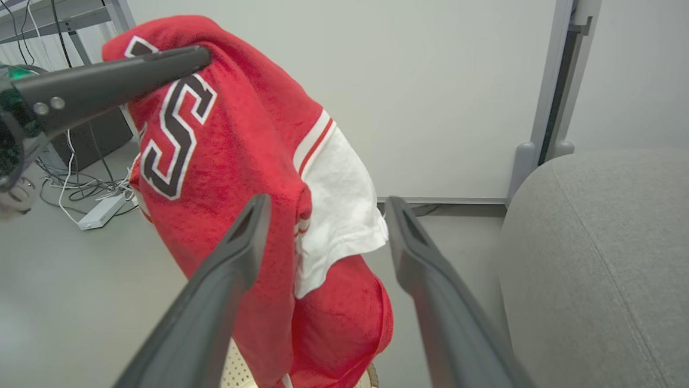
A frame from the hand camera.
Comparing the surface at (294, 125) with the surface at (609, 15), the nearer to the camera is the surface at (294, 125).
From where the picture was taken, the jersey near (231, 155) is about 139mm away.
The surface at (575, 167) lies at roughly 417mm from the camera.
The camera depth at the surface at (598, 296) is 271mm.
